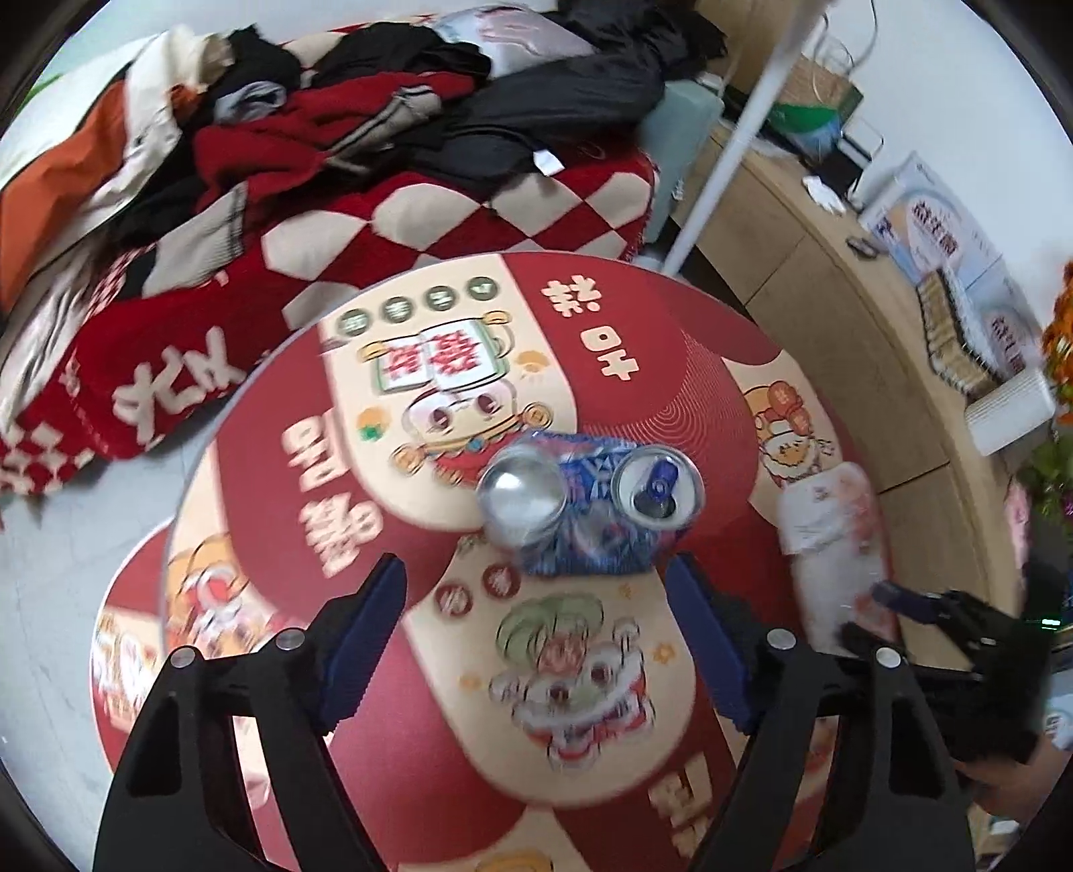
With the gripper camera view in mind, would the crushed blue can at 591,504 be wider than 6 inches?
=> No.
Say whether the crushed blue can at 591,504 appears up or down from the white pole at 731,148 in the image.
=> Down.
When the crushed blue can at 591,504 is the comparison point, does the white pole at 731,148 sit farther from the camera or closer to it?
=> Farther.
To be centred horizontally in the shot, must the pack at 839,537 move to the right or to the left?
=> Left.
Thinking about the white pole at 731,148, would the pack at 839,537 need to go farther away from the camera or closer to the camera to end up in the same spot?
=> Farther.
